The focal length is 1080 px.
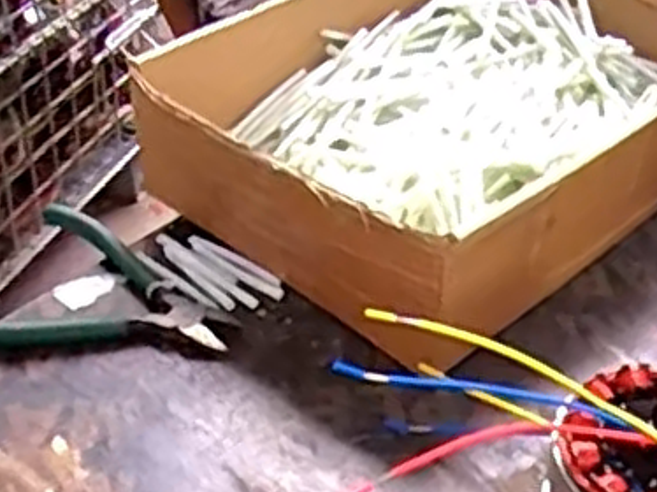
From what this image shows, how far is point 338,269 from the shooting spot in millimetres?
552

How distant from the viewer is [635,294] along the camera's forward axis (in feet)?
1.994

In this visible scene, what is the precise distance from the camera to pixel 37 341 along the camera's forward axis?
1.844 ft

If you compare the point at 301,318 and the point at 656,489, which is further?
the point at 301,318

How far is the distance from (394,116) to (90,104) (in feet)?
2.671

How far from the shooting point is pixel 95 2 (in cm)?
137.3

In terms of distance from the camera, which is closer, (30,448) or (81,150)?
(30,448)

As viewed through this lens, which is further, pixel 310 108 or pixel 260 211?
pixel 310 108

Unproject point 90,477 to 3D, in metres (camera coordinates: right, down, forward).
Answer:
(-0.106, 0.103, 0.495)

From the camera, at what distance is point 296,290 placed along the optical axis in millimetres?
591

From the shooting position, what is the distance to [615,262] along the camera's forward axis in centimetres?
63.4

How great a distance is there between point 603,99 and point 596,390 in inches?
11.51

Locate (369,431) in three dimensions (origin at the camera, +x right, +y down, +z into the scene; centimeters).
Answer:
(2.0, 8.7, 51.4)

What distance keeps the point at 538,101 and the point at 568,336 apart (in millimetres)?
165

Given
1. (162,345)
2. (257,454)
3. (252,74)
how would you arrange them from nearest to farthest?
(257,454) → (162,345) → (252,74)

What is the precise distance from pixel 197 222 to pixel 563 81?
0.246 m

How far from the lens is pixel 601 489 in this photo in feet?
1.314

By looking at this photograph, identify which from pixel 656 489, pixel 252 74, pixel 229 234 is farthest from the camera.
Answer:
pixel 252 74

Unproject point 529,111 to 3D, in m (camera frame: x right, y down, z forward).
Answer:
(0.124, -0.083, 0.654)

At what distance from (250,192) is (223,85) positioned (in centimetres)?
13.2

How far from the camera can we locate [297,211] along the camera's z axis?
55.3 cm

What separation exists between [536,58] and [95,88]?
81.8 cm

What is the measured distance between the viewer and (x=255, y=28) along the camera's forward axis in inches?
26.22
